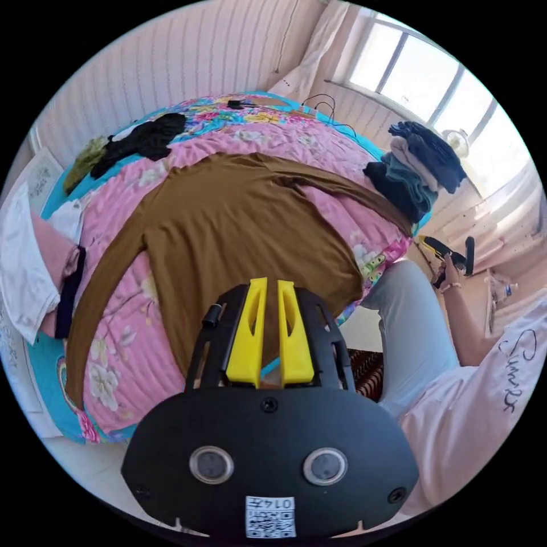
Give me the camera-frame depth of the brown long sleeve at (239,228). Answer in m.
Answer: Around 0.377 metres.
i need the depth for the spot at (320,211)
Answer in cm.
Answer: Depth: 43.5 centimetres.
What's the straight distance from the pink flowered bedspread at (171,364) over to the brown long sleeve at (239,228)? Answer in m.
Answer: Around 0.347 metres, point to point.
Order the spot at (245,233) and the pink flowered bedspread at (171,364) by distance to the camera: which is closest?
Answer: The nearer one is the pink flowered bedspread at (171,364).
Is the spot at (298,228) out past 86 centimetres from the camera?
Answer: No.
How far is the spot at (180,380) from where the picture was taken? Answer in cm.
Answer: Estimated at 26.0 centimetres.
